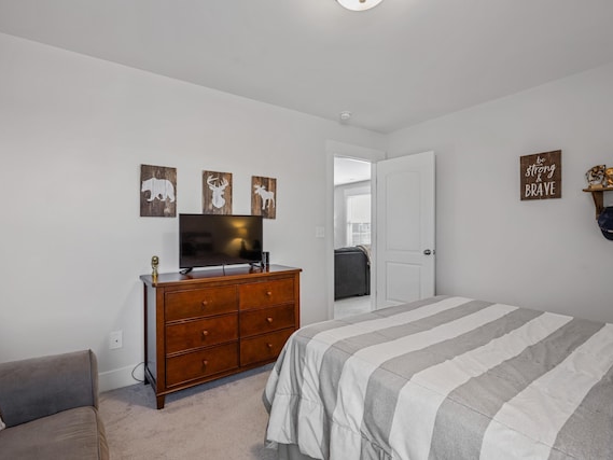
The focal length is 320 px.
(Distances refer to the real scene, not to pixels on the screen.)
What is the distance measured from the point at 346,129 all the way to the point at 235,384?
2.93 metres

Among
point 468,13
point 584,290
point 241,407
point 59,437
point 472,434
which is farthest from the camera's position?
point 584,290

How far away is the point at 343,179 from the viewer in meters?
7.78

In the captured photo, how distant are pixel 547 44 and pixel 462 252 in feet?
6.31

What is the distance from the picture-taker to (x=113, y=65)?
94.4 inches

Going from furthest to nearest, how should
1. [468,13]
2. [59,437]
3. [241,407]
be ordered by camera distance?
[241,407] > [468,13] > [59,437]

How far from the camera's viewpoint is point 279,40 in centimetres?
209

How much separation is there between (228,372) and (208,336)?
1.11 ft

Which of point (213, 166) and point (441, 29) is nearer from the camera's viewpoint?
point (441, 29)

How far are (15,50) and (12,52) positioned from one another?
24 millimetres

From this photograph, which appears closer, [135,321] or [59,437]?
[59,437]

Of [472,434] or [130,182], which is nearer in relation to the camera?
[472,434]

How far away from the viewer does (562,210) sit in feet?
8.75

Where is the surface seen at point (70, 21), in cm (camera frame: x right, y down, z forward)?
(-142, -126, 191)

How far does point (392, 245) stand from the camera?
151 inches

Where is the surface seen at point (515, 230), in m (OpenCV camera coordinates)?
(1.95, 0.00, 2.96)

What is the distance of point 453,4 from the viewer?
5.75ft

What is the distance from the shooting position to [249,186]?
3064 millimetres

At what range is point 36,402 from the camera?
1.32 m

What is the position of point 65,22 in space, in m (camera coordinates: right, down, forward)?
(-1.46, -1.26, 1.92)

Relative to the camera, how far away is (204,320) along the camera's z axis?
2.27m

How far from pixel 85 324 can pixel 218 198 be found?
4.53ft

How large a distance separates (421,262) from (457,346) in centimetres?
224
